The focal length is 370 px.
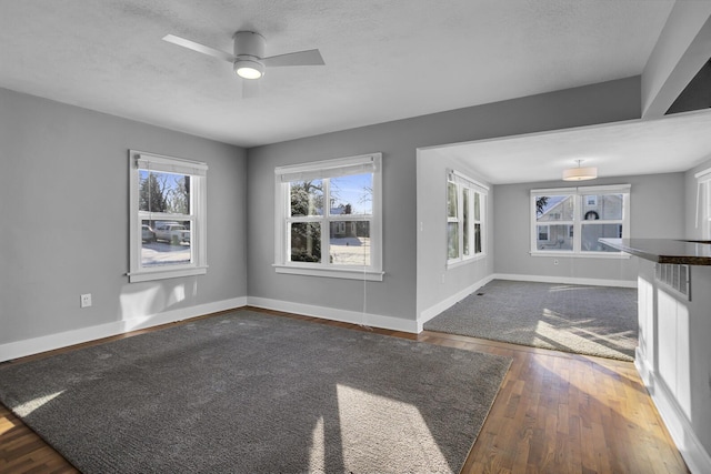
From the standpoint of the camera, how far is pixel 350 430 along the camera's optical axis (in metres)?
2.12

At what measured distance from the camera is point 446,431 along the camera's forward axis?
2.12 meters

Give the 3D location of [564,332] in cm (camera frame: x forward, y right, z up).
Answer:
(413, 235, -107)

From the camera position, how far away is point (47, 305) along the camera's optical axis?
3588mm

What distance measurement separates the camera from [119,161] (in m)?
4.14

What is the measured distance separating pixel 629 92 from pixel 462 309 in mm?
3244

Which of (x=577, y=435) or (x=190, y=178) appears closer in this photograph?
(x=577, y=435)

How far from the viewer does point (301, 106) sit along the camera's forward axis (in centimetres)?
378

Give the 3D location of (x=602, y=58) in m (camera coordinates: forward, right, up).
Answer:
(2.73, 1.83, 1.33)

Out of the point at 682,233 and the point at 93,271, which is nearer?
the point at 93,271

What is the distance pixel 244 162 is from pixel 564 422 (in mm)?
5047

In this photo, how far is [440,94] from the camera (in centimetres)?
349

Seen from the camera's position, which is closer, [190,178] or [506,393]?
[506,393]

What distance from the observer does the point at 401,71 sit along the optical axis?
2.99 meters

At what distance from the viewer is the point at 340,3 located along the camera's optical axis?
6.86 ft

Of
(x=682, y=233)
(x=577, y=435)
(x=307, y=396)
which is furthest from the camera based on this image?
(x=682, y=233)

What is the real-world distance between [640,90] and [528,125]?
0.85 metres

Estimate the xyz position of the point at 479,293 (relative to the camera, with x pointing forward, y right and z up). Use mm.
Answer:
(6598, 2219, -1015)

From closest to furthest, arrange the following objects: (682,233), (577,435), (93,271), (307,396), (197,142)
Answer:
(577,435) → (307,396) → (93,271) → (197,142) → (682,233)

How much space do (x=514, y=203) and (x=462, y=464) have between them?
7.55 meters

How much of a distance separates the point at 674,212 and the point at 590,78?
564cm

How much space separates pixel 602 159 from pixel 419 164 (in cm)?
349

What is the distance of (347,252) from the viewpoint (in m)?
4.82
